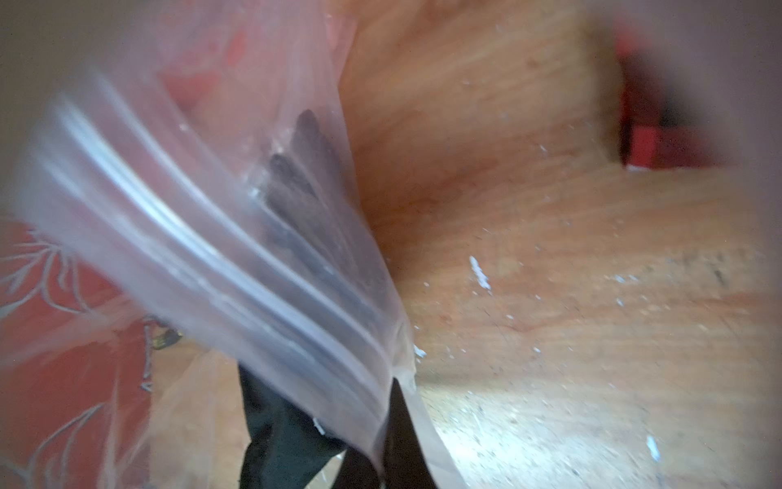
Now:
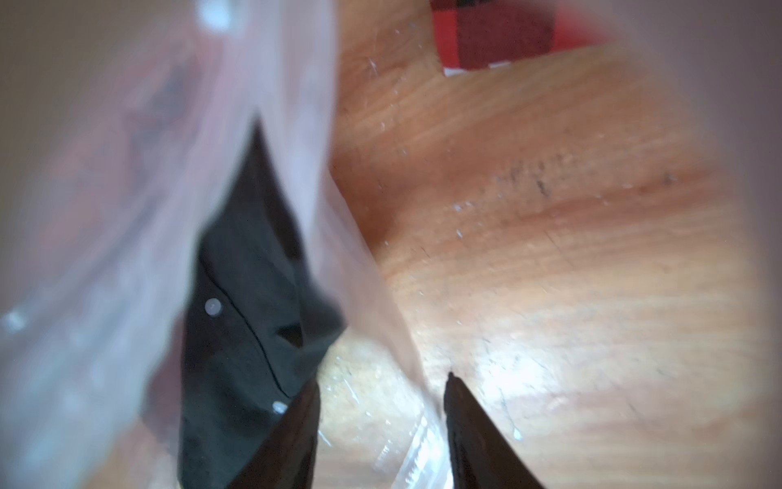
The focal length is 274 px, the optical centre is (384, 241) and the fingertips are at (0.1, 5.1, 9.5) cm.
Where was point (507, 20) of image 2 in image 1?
[706, 141]
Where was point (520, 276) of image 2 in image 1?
[689, 354]
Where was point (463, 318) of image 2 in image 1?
[617, 382]
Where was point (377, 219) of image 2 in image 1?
[531, 275]
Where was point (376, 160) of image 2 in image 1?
[536, 225]
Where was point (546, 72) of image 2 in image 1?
[728, 177]
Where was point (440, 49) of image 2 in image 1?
[632, 152]
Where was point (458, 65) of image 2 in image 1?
[645, 165]
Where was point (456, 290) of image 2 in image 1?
[612, 354]
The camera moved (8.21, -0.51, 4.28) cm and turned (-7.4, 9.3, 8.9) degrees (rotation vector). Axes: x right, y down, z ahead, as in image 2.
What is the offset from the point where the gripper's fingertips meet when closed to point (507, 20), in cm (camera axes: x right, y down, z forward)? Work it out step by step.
In image 1: (706, 141)
Lens distortion: small
Without the rotation = (706, 141) rotated by (7.4, -9.3, -8.9) degrees = (613, 76)
Shift in x = 613 - 507 = 106 px
Pixels from centre = 613 - 384 = 229 px
Depth = (focal length × move right - pixels from centre × move ahead) / shift = (274 × 8.21 - 229 × 4.28) / 106 = (2249.54 - 980.12) / 106 = 1269.42 / 106 = 12.0 cm
Right of the camera ≈ 5.4 cm
Down from the camera ≈ -9.0 cm
From the fingertips = (right, down, depth) - fingertips = (5.4, -9.0, 12.0) - (0.1, 5.1, 9.5) = (5.3, -14.1, 2.5) cm
If I closed now, would that point be between the fingertips? no
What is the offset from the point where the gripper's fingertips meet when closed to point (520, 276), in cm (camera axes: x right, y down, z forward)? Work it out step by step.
In image 1: (689, 354)
Lens distortion: small
Without the rotation = (689, 354) rotated by (7.4, -9.3, -8.9) degrees = (606, 265)
Shift in x = 606 - 520 = 86 px
Pixels from centre = 606 - 384 = 222 px
Depth = (focal length × move right - pixels from centre × move ahead) / shift = (274 × 8.21 - 222 × 4.28) / 86 = (2249.54 - 950.16) / 86 = 1299.38 / 86 = 15.1 cm
Right of the camera = (x - centre x) × depth / focal length = (520 - 384) × 15.1 / 274 = 7.5 cm
Down from the camera = (y - centre y) × depth / focal length = (276 - 241) × 15.1 / 274 = 1.9 cm
From the fingertips = (right, down, depth) - fingertips = (7.5, 1.9, 15.1) - (0.1, 5.1, 9.5) = (7.4, -3.2, 5.6) cm
If I closed now, would that point be between the fingertips? no
